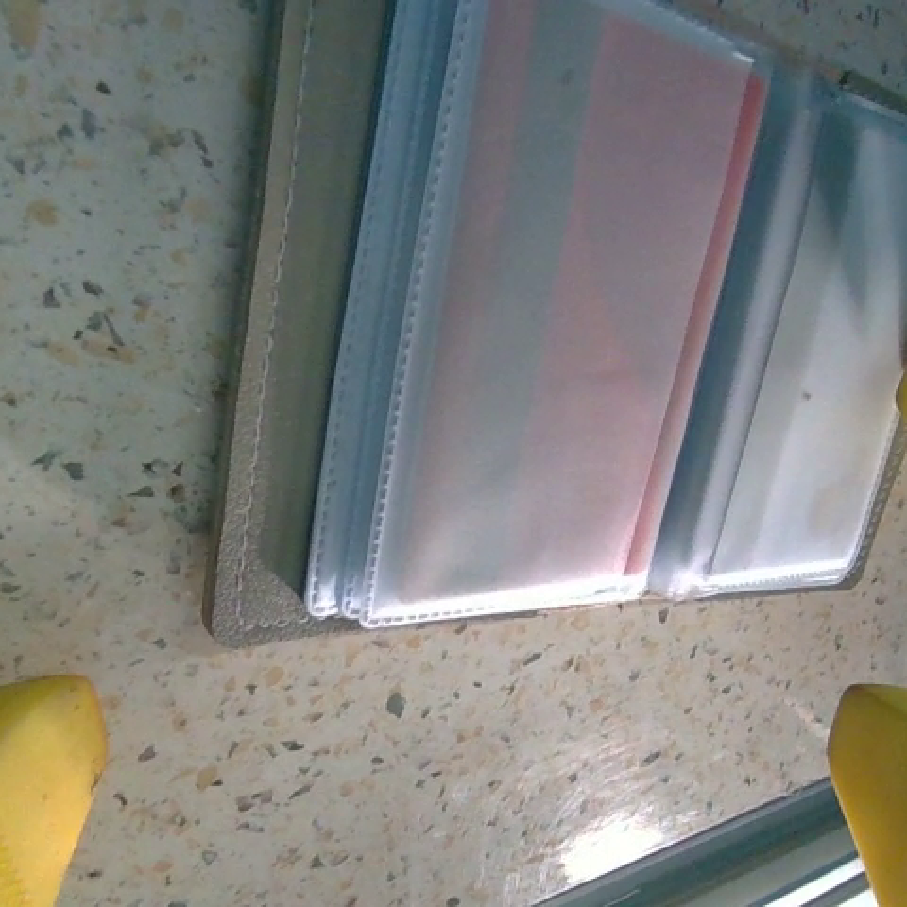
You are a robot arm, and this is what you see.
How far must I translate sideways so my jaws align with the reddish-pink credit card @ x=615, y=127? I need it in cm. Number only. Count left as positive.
-2.1
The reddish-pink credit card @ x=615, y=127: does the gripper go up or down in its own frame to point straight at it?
up
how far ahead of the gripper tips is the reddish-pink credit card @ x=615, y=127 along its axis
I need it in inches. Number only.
1.9
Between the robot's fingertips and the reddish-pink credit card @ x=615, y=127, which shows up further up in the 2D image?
the reddish-pink credit card @ x=615, y=127
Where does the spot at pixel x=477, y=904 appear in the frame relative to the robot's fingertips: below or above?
below
